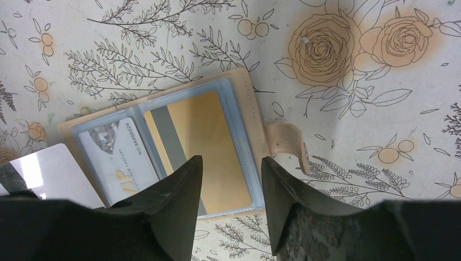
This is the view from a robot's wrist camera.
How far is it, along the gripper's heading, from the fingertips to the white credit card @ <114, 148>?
~2.2 centimeters
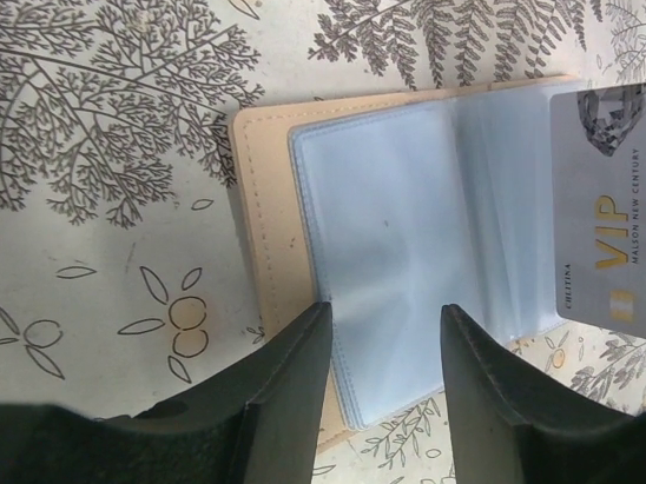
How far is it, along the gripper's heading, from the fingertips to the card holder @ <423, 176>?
~4.5 centimeters
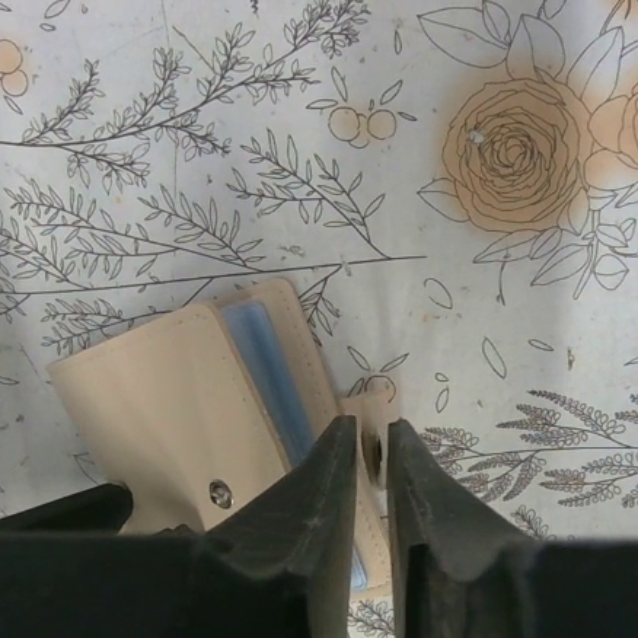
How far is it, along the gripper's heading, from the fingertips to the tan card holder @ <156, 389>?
~2.5 centimeters
